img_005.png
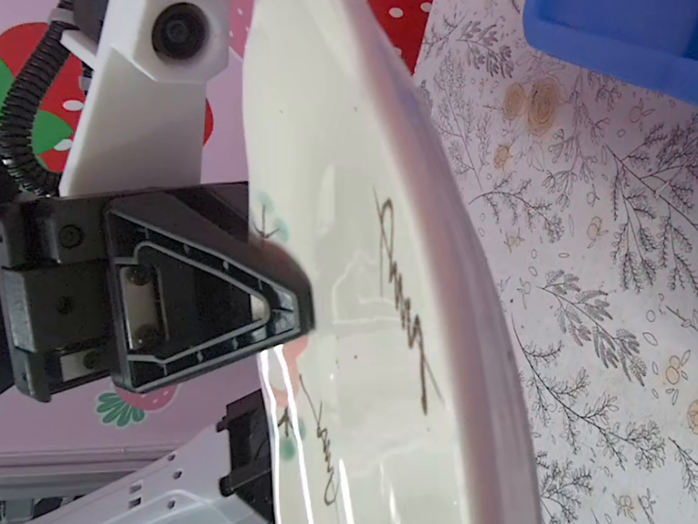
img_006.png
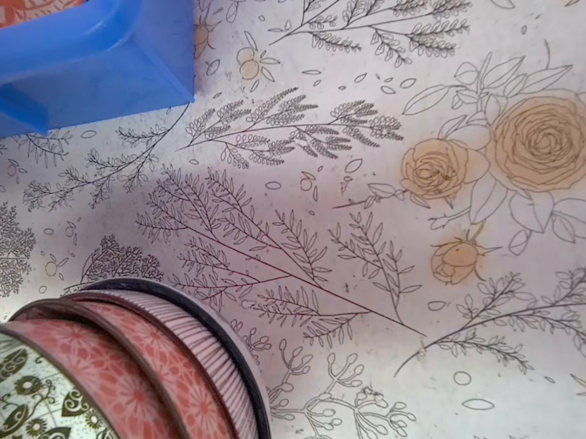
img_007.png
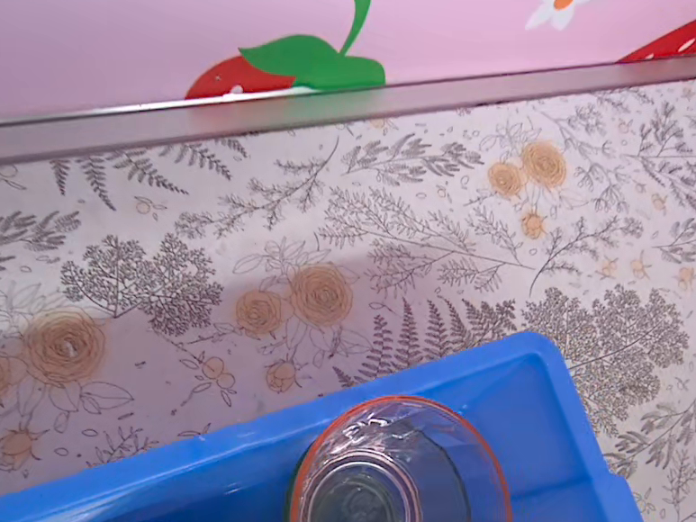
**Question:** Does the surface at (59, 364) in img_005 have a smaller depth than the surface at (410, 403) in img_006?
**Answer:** nope

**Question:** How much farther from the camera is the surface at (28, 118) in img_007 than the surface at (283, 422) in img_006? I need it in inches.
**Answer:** 8.0 inches

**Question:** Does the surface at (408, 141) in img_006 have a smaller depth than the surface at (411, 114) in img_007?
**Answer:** yep

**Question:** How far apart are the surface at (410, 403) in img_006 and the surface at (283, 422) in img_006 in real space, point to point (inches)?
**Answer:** 2.3 inches

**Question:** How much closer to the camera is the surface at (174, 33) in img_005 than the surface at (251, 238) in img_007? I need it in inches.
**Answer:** 5.8 inches

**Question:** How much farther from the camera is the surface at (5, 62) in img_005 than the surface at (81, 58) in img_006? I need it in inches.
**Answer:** 18.7 inches

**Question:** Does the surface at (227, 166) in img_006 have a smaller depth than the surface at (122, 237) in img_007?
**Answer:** yep

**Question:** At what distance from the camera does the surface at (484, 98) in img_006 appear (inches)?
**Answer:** 8.5 inches

